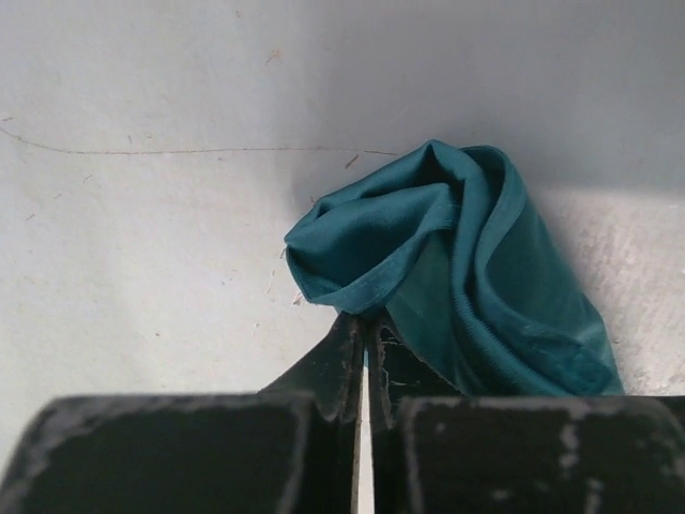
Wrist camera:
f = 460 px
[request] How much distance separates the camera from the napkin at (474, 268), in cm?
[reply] About 12.5 cm.
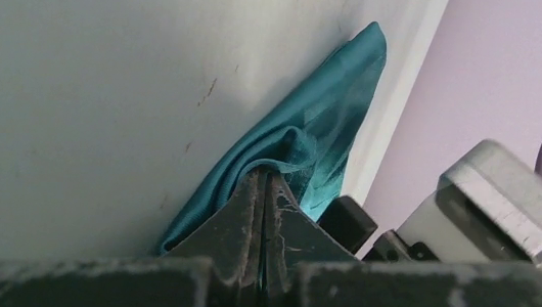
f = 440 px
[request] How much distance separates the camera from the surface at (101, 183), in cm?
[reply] About 8.5 cm.
